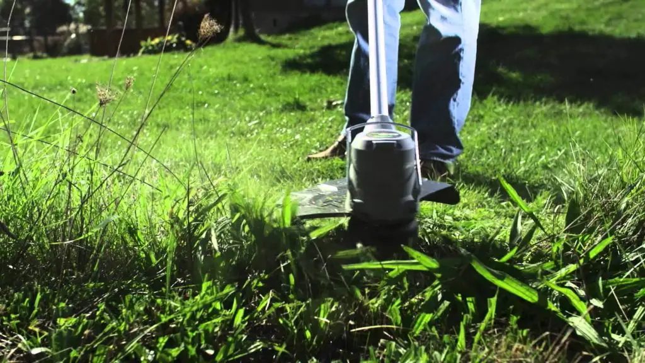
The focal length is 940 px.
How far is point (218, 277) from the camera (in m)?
1.42
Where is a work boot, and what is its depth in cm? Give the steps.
Pixel: (332, 150)
Edges: (307, 160), (346, 144)
Size in pixels = √((346 - 307)² + (160 - 144)²) = 42 px
Real size ≈ 11.1 cm
Distance = focal length · real size / size in pixels = 940 · 11.1 / 42 = 248.4 cm
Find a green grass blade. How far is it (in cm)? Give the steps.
Pixel: (387, 265)
Edges: (342, 265), (427, 267)
Size in pixels = √((427 - 342)² + (267 - 265)²) = 85 px
Real size ≈ 12.5 cm
Distance = focal length · real size / size in pixels = 940 · 12.5 / 85 = 138.2 cm
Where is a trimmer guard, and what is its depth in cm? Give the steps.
Pixel: (337, 196)
Edges: (293, 201), (457, 191)
Size in pixels = √((457 - 293)² + (201 - 191)²) = 164 px
Real size ≈ 27.6 cm
Distance = focal length · real size / size in pixels = 940 · 27.6 / 164 = 158.2 cm
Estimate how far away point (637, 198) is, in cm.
151.8
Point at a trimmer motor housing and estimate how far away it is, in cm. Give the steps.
Pixel: (383, 173)
Edges: (378, 118), (387, 224)
Size in pixels = √((387 - 378)² + (224 - 118)²) = 106 px
Real size ≈ 16.0 cm
Distance = focal length · real size / size in pixels = 940 · 16.0 / 106 = 141.9 cm
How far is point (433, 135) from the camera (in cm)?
219.3
